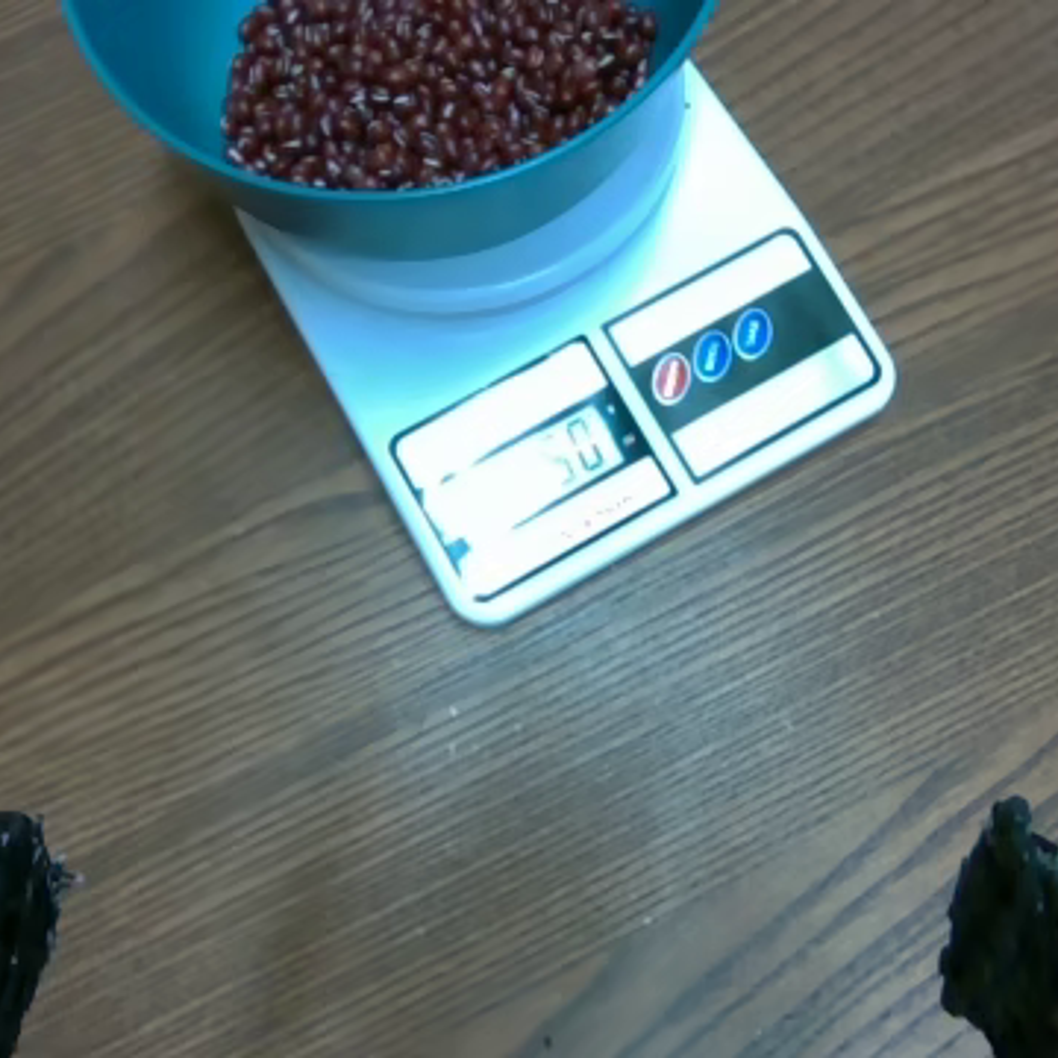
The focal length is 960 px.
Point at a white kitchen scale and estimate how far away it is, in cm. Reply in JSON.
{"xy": [589, 371], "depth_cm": 28.4}
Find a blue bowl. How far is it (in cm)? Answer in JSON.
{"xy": [157, 45], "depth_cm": 25.7}
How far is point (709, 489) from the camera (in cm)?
28.0
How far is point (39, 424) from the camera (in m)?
0.31
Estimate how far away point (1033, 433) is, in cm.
29.6
